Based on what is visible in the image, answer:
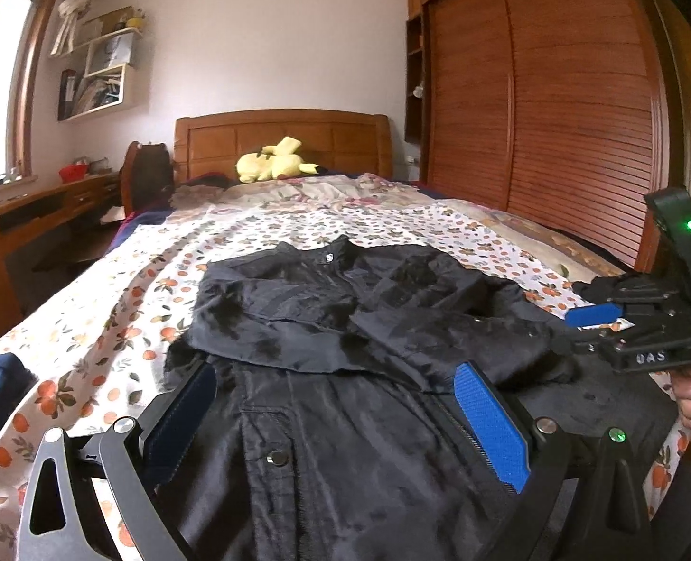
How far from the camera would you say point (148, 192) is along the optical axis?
3.681 feet

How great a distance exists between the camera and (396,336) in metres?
0.299

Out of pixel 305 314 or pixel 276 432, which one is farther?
pixel 305 314

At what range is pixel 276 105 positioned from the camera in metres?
1.696

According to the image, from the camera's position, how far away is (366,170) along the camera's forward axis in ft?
6.304

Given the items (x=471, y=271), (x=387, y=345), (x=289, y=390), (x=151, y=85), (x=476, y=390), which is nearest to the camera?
(x=476, y=390)

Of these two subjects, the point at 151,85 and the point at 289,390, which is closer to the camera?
the point at 289,390

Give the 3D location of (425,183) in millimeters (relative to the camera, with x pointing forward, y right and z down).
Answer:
(1764, 518, -622)

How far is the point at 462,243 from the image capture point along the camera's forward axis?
0.768 m

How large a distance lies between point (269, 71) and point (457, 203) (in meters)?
1.566

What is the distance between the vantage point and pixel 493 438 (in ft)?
0.245

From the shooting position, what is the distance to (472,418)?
92 mm

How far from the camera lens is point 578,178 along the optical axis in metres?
0.740

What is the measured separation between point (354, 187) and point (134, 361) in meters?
1.449

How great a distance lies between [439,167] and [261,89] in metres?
1.293

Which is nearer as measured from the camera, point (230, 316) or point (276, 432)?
point (276, 432)

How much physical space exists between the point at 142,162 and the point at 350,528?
140.5cm

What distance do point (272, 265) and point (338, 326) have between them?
0.225 metres

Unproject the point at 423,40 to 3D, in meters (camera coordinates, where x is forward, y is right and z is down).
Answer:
(1.354, 0.516, -1.539)

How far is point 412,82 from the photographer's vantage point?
179.9 cm

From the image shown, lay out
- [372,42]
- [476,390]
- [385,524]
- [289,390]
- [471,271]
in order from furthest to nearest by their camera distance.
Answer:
[372,42] → [471,271] → [289,390] → [385,524] → [476,390]

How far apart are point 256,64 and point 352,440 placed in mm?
2163

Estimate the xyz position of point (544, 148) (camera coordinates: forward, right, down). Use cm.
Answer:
(85.8, 78.1, -51.4)
